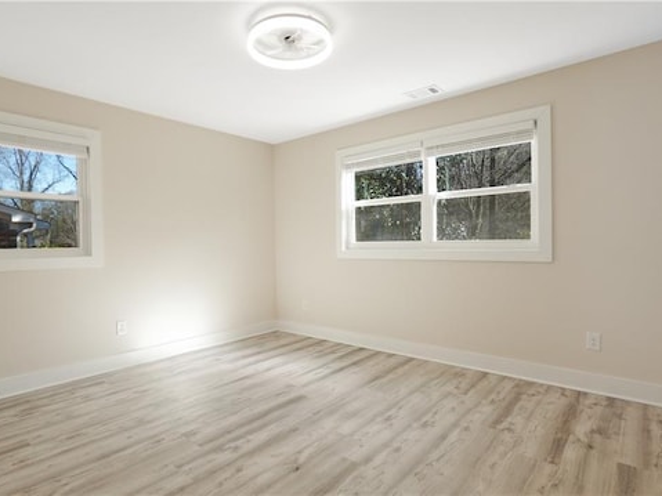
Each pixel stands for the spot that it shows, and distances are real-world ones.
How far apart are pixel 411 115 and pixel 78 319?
3.53 m

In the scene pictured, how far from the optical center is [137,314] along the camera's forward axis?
3.75 metres

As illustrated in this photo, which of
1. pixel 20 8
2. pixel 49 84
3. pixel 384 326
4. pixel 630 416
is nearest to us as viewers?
pixel 20 8

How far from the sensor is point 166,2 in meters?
2.18

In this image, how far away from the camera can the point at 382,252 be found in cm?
422

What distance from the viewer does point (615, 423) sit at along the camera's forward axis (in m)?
2.53

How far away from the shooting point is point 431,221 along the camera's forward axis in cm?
392

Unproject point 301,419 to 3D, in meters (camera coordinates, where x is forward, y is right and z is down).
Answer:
(2.61, -0.19, 1.11)

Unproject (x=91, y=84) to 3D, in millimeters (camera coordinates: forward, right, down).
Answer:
(3161, -1910, -1301)

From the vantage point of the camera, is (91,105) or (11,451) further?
(91,105)

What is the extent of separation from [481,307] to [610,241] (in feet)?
3.48

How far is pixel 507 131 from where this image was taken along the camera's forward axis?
11.2ft

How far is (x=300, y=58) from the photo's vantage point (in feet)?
8.80

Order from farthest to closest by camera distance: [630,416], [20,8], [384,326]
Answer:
[384,326] > [630,416] > [20,8]

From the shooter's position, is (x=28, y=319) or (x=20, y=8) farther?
(x=28, y=319)

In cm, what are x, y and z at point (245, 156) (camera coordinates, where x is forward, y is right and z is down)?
(481, -103, -109)

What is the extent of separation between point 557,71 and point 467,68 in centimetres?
69

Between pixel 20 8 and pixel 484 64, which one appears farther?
pixel 484 64

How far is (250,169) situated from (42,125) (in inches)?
85.8

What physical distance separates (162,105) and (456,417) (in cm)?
350

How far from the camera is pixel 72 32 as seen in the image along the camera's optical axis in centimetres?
242

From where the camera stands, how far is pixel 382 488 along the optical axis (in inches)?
75.1

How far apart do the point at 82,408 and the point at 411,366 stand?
2601 millimetres
